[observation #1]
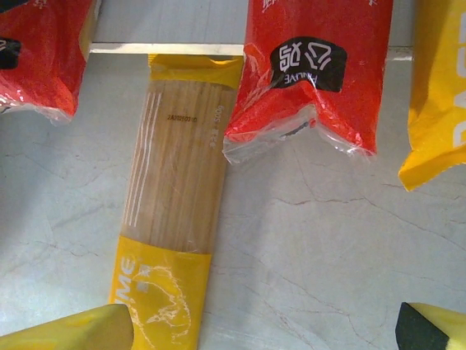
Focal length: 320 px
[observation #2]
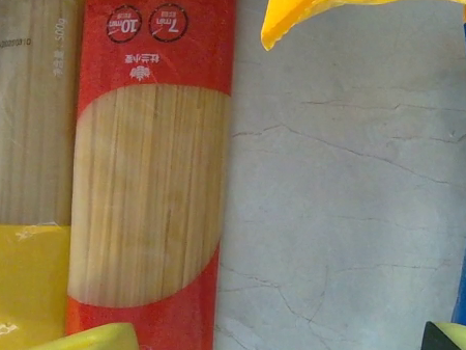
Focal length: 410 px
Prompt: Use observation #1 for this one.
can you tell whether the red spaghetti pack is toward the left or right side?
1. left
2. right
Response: 2. right

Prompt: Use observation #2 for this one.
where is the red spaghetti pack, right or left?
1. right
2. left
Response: 2. left

